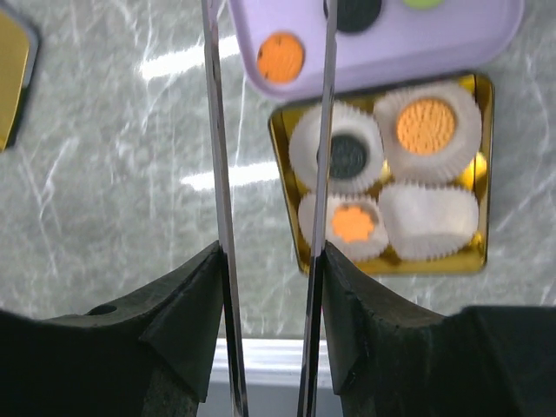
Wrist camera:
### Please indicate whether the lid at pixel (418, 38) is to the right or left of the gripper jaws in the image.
right

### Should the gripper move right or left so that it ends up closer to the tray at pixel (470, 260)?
right

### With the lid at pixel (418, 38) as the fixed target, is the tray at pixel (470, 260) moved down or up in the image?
up

